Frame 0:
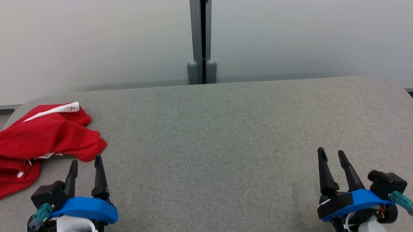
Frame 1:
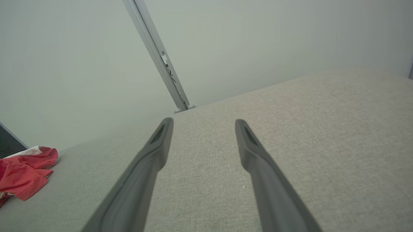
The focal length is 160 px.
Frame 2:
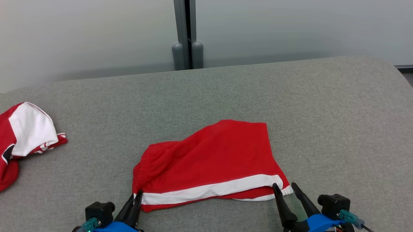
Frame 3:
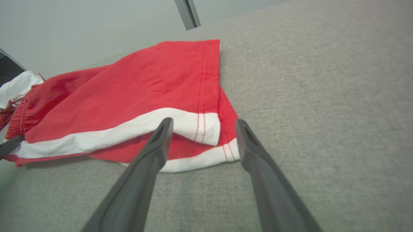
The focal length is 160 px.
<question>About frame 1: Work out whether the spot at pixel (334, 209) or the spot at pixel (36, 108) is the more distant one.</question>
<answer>the spot at pixel (36, 108)</answer>
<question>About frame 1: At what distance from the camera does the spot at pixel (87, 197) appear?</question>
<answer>27.3 centimeters</answer>
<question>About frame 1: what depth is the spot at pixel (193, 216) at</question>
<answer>18.6 centimeters</answer>
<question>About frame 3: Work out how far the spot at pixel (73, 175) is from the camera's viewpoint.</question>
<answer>16.2 centimeters</answer>
